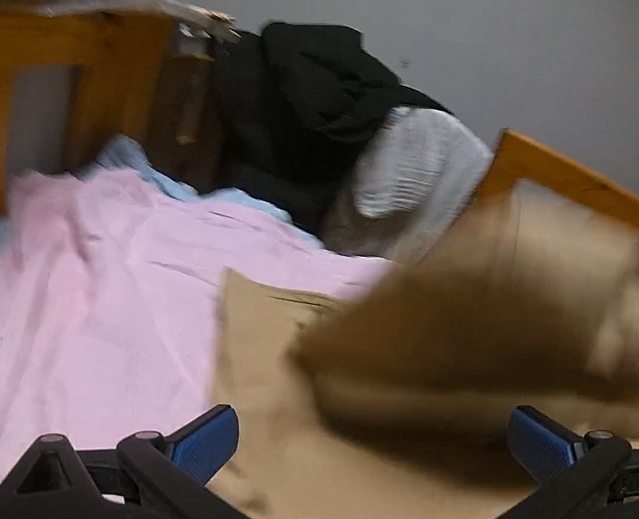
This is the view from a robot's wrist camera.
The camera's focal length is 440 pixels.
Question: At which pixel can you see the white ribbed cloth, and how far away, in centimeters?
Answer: column 417, row 160, 90 cm

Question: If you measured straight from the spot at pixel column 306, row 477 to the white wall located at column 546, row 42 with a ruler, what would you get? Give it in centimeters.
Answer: about 226 cm

